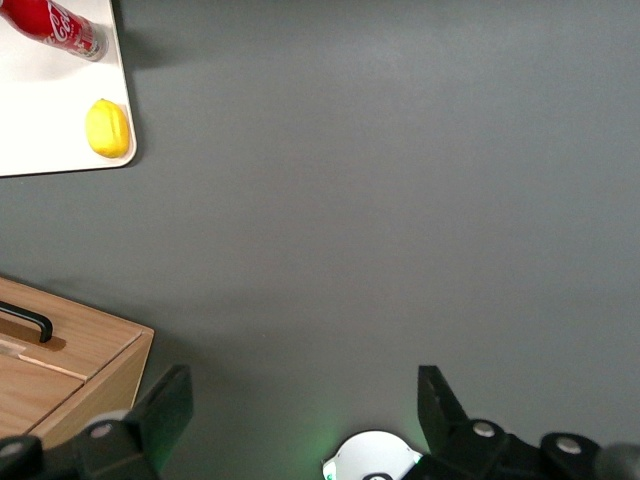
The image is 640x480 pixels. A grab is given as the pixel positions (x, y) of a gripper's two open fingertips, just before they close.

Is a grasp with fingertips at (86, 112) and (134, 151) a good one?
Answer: Yes

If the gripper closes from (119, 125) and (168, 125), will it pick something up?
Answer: No

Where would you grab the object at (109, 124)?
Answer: [[84, 114], [137, 147]]

